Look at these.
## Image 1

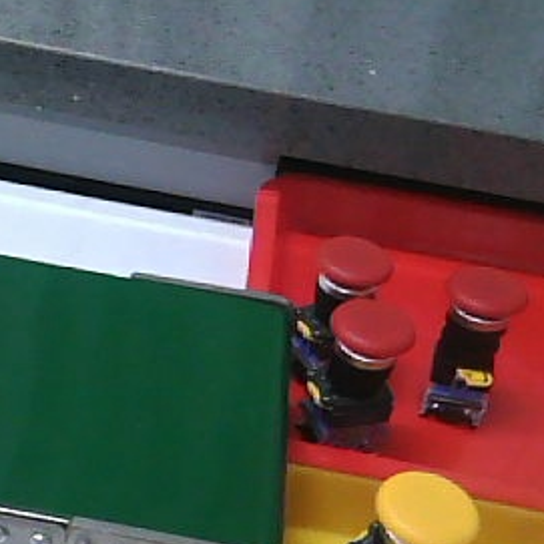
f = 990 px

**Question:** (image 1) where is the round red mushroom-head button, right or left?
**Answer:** right

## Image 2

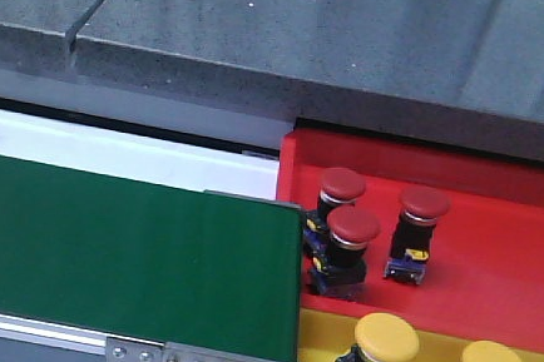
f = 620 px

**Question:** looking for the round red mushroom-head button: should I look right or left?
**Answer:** right

